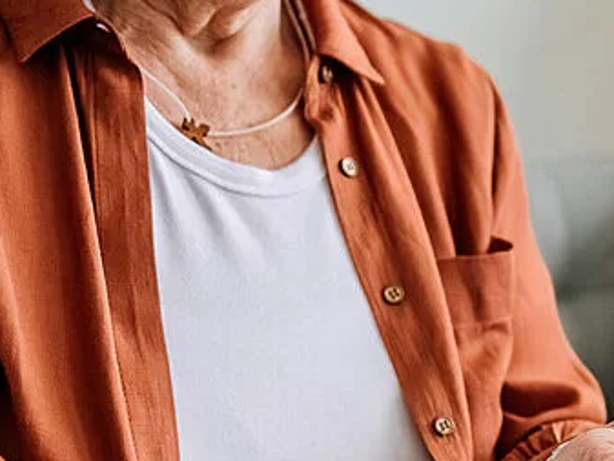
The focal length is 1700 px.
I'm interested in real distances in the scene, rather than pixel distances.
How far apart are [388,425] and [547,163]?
78 centimetres

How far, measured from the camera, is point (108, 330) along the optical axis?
97cm

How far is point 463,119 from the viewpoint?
1.17 m

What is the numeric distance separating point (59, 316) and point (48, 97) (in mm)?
125

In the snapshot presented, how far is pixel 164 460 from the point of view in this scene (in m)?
1.00

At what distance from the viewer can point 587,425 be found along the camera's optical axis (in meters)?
1.12

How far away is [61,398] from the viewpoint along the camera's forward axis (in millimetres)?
977

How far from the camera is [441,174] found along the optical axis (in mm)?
1159

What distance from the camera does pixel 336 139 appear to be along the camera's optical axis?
109 centimetres

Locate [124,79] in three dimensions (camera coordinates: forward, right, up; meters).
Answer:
(1.03, -0.10, 0.09)

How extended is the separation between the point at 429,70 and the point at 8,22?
0.99 feet

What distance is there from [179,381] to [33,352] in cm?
9

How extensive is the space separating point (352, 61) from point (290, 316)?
0.18 m

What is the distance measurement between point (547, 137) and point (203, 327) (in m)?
1.16

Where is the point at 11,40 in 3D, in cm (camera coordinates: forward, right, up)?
(102, -16, 11)

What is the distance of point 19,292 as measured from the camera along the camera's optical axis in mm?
973

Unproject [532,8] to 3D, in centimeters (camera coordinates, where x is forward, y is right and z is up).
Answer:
(206, 27, 27)

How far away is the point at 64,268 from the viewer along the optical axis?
39.0 inches
